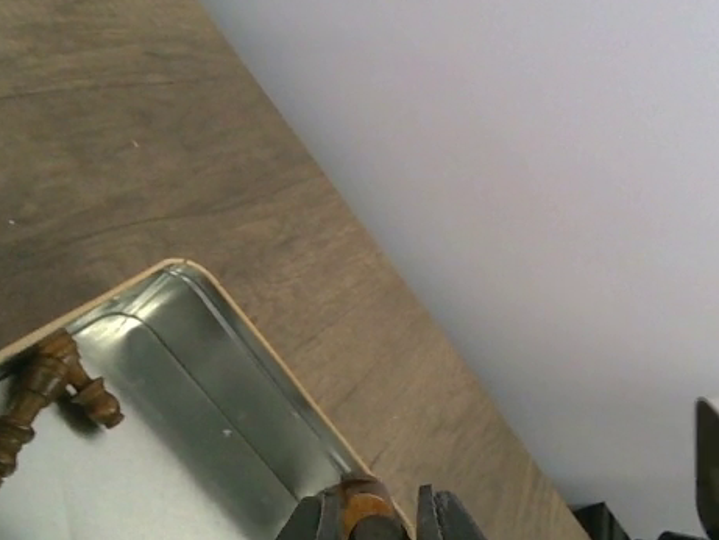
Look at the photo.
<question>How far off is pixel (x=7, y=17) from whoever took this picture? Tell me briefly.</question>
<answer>About 0.349 meters.</answer>
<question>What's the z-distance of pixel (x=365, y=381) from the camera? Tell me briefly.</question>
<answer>About 0.418 meters.</answer>
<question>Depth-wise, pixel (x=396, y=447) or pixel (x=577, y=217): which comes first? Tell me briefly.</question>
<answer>It's pixel (x=396, y=447).</answer>
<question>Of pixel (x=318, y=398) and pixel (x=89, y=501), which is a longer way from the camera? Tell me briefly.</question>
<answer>That would be pixel (x=318, y=398).</answer>
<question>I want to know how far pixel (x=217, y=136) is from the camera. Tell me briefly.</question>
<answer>0.440 meters.</answer>
